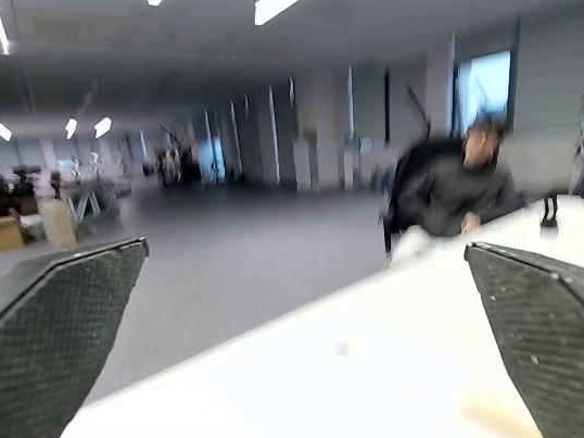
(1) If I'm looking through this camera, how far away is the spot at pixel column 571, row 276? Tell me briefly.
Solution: In camera coordinates, the spot at pixel column 571, row 276 has a depth of 2.3 in.
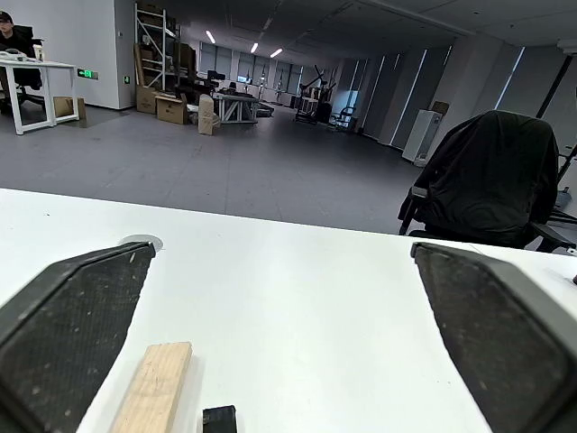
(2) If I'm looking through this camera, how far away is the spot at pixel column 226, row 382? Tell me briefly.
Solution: In camera coordinates, the spot at pixel column 226, row 382 has a depth of 9.8 in.
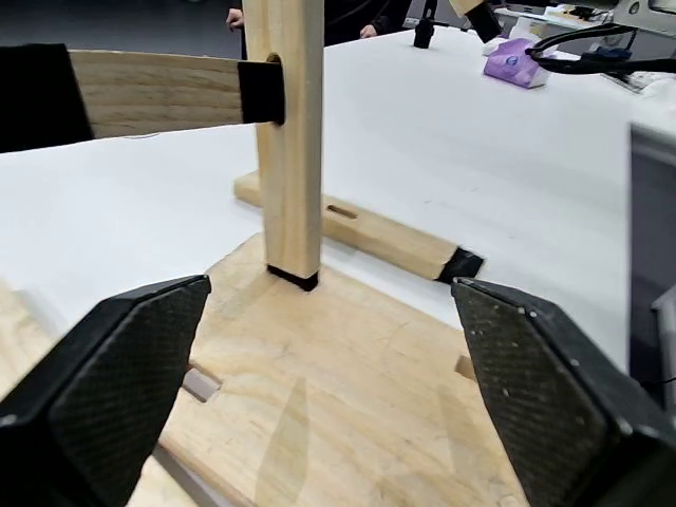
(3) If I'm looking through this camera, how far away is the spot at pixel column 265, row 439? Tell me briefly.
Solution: In camera coordinates, the spot at pixel column 265, row 439 has a depth of 5.5 in.
